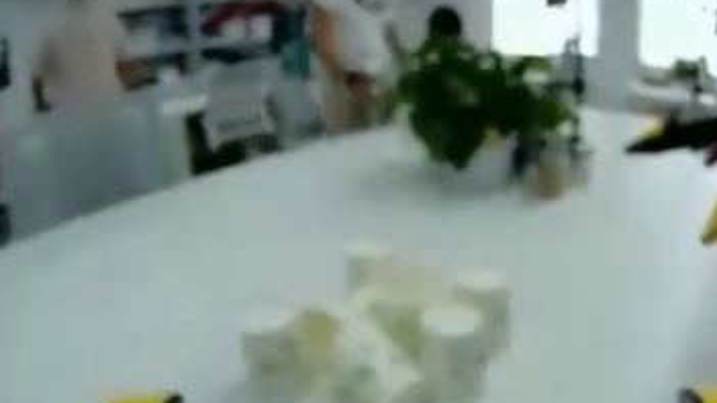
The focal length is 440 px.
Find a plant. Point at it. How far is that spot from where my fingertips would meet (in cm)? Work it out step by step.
Where the fingertips would meet: pixel (413, 380), depth ≈ 12.4 cm
Plant: pixel (468, 97), depth ≈ 74.8 cm
Forward = object depth - fingertip depth = 74.8 - 12.4 = 62.4 cm
Right of the fingertips ≈ 8.6 cm
Down from the fingertips ≈ -25.4 cm
Total distance = √(forward² + right² + down²) = √(62.4² + 8.6² + (-25.4)²) = 67.9 cm
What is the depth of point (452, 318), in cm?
35.6
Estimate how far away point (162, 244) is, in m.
0.673
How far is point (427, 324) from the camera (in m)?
0.350
